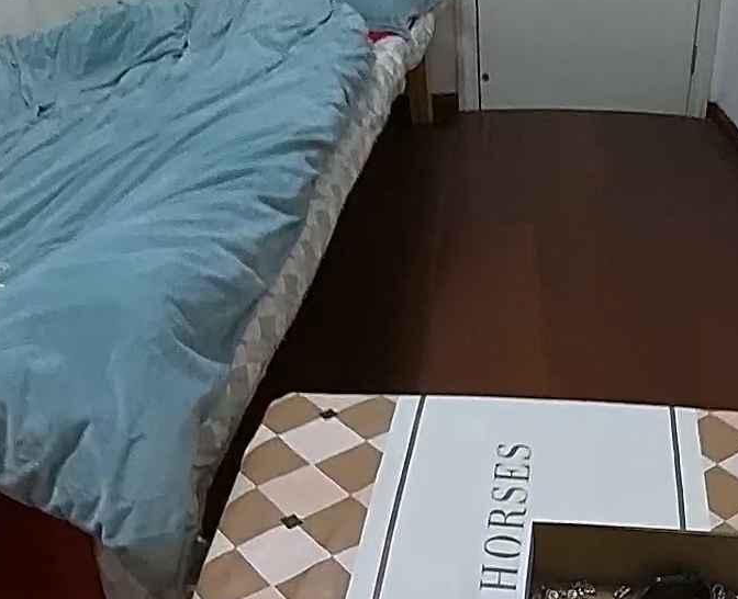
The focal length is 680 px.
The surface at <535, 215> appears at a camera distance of 177 cm.
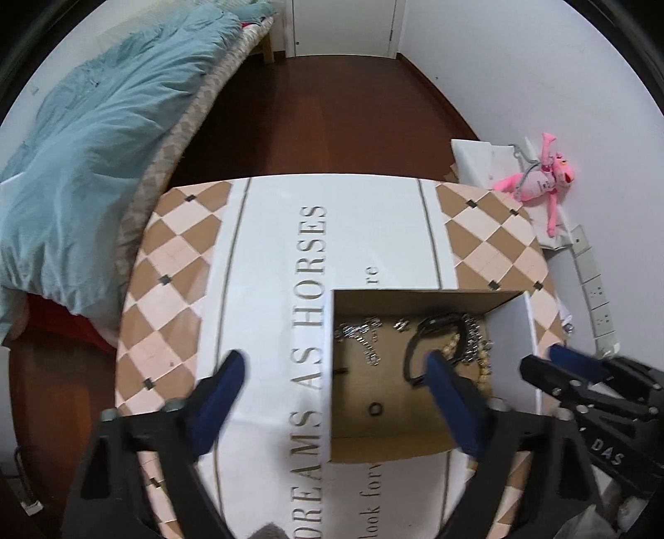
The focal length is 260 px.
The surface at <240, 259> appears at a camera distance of 26 cm.
